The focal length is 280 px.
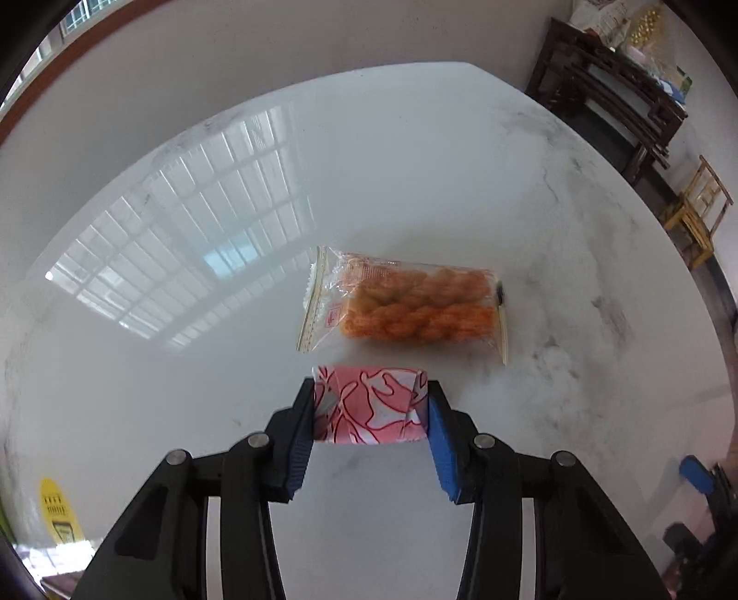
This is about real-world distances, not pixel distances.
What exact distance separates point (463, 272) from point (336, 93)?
0.797 ft

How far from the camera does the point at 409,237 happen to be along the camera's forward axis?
15.8 cm

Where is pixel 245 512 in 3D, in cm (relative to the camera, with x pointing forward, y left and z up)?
(4.8, 2.8, -4.5)

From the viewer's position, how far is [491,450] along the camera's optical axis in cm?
7.0

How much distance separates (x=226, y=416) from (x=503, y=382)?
5.44 inches

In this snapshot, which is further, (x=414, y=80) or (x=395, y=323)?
(x=414, y=80)

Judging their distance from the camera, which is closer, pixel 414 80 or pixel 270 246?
pixel 270 246

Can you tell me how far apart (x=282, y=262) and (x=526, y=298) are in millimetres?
141

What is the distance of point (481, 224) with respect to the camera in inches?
6.48

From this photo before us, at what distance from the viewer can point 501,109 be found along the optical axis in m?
0.235

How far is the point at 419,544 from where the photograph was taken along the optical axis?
0.324 ft

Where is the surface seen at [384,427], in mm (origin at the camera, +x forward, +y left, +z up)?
(98, -6, -42)

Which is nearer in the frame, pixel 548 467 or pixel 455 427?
pixel 548 467

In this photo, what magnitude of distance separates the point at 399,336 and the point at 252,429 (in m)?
0.082

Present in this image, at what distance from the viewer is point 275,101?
22.6 centimetres

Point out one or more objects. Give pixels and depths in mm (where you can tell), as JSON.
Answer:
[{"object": "white marble table", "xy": [415, 184], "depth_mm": 176}, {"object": "pink-and-white patterned snack packet", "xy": [369, 408], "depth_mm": 100}, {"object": "dark wooden sideboard", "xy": [608, 92]}, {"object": "yellow sticker", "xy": [57, 513]}, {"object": "small wooden chair", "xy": [696, 208]}]

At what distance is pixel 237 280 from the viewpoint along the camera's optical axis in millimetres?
147

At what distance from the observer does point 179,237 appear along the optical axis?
0.159 metres
